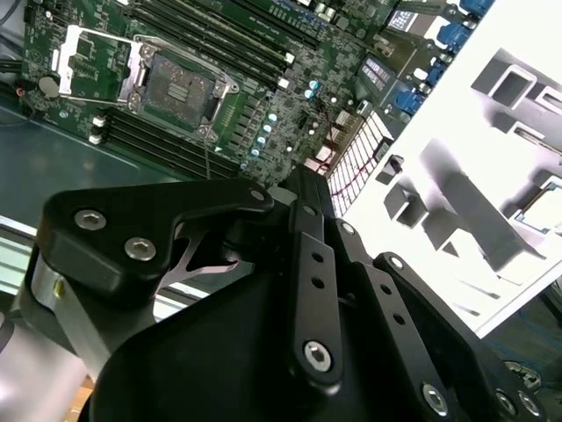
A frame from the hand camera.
Distance (pixel (257, 399), pixel (18, 112)) (mm):
408
pixel (23, 112) distance from lens (mm):
346
depth to pixel (18, 112) (mm):
347
pixel (16, 338) or pixel (431, 46) in front:
pixel (431, 46)
pixel (311, 297) vs pixel (112, 30) closest:
pixel (311, 297)
line length pixel (112, 30) to pixel (311, 297) (mm):
331
pixel (257, 399) distance from viewpoint (mm):
61
